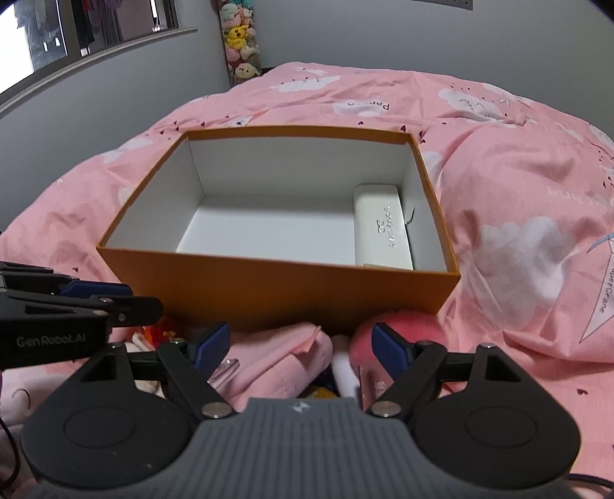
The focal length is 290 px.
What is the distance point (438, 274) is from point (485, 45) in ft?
6.983

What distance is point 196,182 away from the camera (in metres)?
0.391

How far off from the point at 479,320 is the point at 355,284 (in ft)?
0.528

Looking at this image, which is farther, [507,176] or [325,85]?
[325,85]

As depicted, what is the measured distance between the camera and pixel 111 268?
226mm

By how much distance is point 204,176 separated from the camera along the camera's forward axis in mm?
394

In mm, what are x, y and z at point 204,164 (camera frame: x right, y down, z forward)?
(-139, -135, 377)

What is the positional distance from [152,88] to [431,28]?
1860 mm

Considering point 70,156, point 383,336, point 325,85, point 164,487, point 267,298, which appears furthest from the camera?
point 70,156

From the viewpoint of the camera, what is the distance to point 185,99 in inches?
64.87

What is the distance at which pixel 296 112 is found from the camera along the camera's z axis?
2.027 ft

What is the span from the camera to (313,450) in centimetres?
4.2

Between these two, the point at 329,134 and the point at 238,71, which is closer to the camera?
the point at 329,134

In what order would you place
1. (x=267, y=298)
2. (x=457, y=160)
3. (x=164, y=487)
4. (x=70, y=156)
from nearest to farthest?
(x=164, y=487) → (x=267, y=298) → (x=457, y=160) → (x=70, y=156)

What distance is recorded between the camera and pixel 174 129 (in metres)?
0.662

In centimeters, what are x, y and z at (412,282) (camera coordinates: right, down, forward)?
(7.6, 1.6, 18.7)

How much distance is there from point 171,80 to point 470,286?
1.984 metres

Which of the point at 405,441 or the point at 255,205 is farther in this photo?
the point at 255,205

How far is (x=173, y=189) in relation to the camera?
0.336 metres

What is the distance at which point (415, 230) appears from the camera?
29.1cm

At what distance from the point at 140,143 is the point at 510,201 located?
0.743 meters

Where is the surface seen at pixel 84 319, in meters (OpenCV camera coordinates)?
(-0.087, 0.024, 0.089)

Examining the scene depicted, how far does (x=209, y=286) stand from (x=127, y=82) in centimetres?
168.1
